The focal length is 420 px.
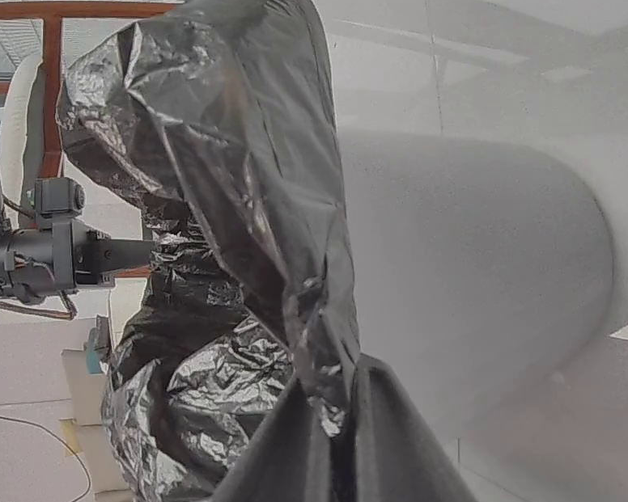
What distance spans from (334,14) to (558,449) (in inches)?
21.11

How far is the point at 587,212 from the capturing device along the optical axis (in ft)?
0.763

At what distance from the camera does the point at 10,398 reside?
3251mm

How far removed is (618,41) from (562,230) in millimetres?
125

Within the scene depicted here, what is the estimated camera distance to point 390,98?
1.373 ft

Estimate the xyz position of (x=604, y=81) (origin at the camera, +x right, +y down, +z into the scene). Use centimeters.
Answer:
(18.5, -9.9, 21.5)

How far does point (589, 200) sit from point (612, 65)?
0.089m

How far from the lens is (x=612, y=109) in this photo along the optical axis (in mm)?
216

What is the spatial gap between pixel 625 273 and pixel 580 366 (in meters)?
0.080

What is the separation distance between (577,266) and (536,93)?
0.130 m

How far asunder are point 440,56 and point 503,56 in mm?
74

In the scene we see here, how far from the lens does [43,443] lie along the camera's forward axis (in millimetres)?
3389

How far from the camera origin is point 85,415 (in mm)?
3250

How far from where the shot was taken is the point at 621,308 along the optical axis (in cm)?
23.9

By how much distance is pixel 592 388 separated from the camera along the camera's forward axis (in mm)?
265

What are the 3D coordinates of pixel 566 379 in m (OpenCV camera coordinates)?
(0.184, 0.104, 0.285)

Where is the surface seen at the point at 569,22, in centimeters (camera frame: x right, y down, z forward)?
(17.3, -14.5, 22.2)

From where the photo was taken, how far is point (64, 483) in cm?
348.9
